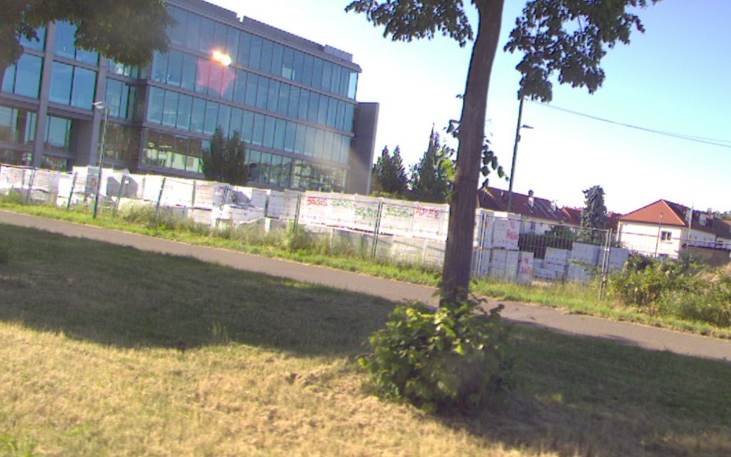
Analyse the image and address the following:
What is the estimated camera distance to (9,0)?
13.0 meters

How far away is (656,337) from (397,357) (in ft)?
27.8

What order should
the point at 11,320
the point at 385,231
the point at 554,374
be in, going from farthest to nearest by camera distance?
the point at 385,231 → the point at 11,320 → the point at 554,374

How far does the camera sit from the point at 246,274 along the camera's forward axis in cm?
1661

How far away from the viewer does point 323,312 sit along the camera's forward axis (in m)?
11.9

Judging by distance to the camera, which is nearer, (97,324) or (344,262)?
(97,324)

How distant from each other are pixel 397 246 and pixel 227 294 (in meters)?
8.82

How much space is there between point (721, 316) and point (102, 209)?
25277 millimetres

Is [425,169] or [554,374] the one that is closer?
[554,374]

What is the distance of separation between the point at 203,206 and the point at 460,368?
2513cm

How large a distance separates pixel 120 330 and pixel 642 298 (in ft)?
39.1

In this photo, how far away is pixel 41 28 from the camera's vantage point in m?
15.3

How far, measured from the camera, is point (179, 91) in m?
68.0

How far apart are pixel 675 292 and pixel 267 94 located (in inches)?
2452

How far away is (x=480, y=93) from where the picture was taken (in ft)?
22.6

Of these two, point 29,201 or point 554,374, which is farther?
point 29,201

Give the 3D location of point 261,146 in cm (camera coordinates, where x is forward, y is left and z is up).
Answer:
(7422, 970, 766)

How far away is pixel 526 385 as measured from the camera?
25.6 feet

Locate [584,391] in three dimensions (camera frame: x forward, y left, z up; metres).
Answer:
(7.75, -2.42, -1.74)

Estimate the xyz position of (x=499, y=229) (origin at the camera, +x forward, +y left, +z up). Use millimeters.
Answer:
(21631, -4050, -25)

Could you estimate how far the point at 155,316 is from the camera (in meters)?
10.9

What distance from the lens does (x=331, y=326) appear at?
1080 cm

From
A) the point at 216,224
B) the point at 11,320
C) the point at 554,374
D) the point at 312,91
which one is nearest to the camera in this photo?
the point at 554,374
